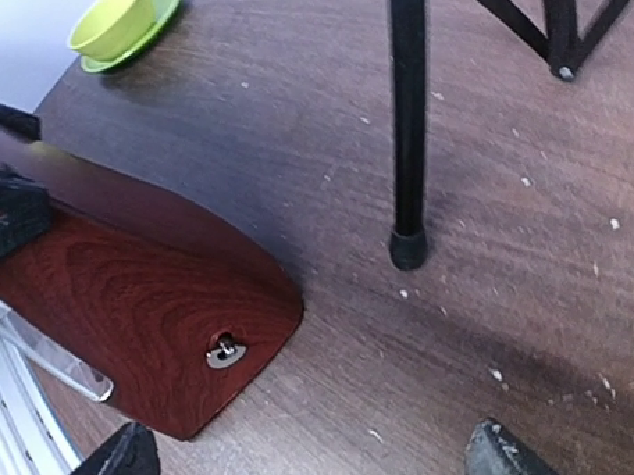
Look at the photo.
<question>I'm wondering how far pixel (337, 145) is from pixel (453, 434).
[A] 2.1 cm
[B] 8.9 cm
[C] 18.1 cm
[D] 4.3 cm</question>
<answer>C</answer>
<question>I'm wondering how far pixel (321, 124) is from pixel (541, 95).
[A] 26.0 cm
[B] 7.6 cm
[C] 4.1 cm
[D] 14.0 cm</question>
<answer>D</answer>
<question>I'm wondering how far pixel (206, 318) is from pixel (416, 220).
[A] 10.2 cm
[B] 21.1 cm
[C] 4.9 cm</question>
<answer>A</answer>
